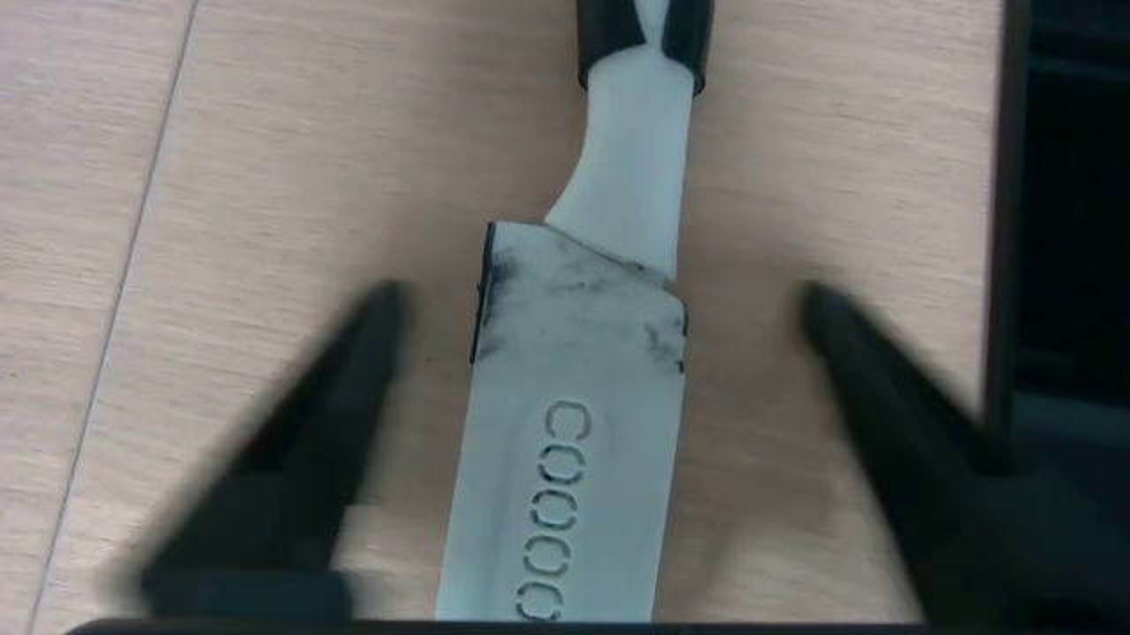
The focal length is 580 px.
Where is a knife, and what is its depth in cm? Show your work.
Position in the image: (574, 411)
Edges: (481, 297), (688, 324)
Apparent size = √((688 - 481)² + (324 - 297)²) = 209 px
True size ≈ 4.5 cm
Distance from the camera = focal length · true size / apparent size = 580 · 4.5 / 209 = 12.5 cm
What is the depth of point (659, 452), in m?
0.123
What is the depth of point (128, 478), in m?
0.137
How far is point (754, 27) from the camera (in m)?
0.157
